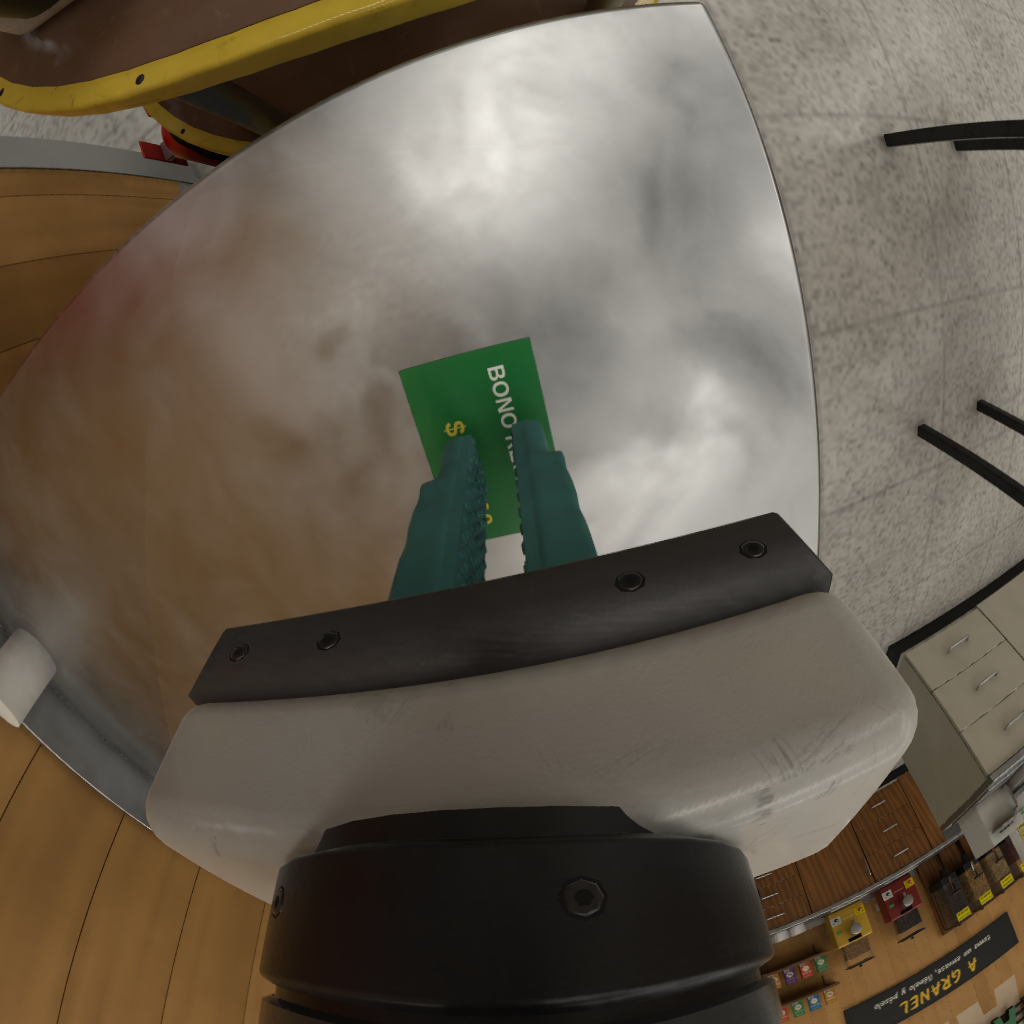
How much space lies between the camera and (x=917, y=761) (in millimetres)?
1433

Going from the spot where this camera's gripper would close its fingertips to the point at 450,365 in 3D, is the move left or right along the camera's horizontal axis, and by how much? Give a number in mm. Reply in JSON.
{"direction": "left", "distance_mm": 19}

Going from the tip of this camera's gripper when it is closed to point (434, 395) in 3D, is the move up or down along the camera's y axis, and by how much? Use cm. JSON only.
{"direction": "up", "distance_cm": 2.5}

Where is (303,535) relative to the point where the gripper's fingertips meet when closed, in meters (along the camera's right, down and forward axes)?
(-0.098, 0.034, 0.031)

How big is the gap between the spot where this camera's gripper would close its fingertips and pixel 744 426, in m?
0.114

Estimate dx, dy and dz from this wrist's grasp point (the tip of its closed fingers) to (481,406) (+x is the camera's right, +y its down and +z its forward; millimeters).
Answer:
(-7, -21, 2)

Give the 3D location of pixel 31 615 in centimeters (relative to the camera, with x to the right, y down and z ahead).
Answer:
(-42.4, 9.1, 24.8)

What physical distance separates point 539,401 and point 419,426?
5.1cm

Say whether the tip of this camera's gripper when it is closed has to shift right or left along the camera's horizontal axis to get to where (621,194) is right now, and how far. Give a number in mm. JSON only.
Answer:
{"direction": "right", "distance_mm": 47}

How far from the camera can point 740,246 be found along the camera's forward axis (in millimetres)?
155

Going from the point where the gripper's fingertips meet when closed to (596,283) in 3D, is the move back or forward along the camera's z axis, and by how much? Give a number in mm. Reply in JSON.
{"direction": "back", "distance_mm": 20}

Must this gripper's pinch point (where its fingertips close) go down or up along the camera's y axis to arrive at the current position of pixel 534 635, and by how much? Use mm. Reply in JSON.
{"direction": "down", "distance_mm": 40}

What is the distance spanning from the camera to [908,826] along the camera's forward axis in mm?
2120

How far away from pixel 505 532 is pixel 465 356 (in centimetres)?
8.3

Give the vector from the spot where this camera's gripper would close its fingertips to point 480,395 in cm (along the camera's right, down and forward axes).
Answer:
(-0.7, -2.5, 0.0)

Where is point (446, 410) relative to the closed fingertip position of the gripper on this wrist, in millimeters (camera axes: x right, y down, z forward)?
(-22, -19, 2)

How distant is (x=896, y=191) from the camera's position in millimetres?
775

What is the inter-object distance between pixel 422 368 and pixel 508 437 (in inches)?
1.80

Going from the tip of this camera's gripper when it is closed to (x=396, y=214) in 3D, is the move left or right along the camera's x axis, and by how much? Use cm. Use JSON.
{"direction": "left", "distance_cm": 3.8}

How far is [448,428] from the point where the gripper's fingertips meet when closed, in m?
0.025
